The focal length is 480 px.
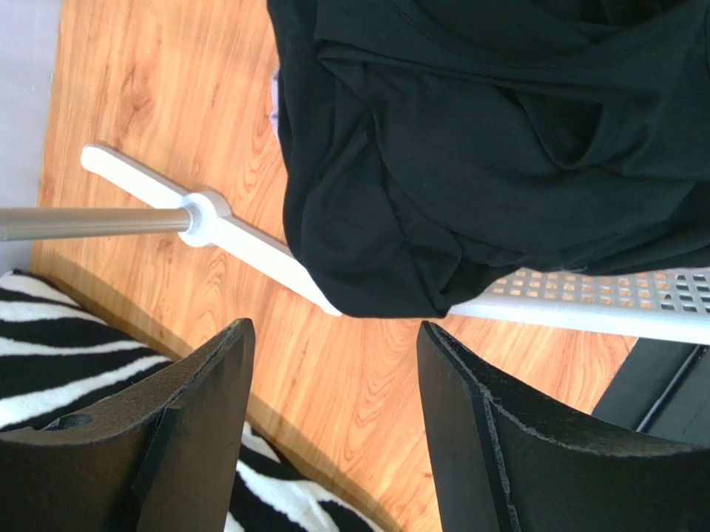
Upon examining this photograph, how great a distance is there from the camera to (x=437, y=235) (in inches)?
11.07

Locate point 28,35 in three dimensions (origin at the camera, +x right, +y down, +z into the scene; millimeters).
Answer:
(-387, -274, 551)

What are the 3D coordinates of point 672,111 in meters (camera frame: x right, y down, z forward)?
(0.159, -0.077, 0.245)

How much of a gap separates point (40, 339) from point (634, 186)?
0.55 meters

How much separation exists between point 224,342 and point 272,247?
0.36 metres

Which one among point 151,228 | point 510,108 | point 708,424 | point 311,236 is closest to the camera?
point 510,108

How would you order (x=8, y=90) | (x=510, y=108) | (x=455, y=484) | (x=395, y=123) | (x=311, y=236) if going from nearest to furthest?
(x=455, y=484) < (x=510, y=108) < (x=395, y=123) < (x=311, y=236) < (x=8, y=90)

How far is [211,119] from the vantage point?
0.50 m

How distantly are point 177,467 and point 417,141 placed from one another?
0.744 feet

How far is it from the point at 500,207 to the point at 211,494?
21.6 cm

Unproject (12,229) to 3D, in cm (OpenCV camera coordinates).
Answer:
(-23.6, -2.5, 32.0)

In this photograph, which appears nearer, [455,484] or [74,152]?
[455,484]

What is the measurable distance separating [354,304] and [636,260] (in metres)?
0.17

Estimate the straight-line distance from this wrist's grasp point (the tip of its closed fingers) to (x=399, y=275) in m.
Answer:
0.16

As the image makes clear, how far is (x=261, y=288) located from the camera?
0.51m

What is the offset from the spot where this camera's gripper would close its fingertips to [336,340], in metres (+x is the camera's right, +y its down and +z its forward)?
(-0.013, 0.054, 0.330)

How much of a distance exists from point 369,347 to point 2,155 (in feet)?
1.71

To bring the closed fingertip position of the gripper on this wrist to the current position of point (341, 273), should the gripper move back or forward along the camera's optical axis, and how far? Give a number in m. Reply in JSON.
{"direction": "forward", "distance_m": 0.166}

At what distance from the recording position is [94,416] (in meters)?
0.07

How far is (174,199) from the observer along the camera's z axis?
20.11 inches

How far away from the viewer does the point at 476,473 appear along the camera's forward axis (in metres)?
0.08

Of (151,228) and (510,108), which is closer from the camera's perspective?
(510,108)

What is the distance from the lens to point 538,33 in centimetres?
23.3

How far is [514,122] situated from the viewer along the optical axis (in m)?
0.24

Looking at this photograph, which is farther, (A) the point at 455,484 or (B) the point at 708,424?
(B) the point at 708,424

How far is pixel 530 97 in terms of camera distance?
0.776 feet

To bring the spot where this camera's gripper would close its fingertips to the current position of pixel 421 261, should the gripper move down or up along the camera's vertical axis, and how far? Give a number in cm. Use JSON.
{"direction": "up", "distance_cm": 2.3}
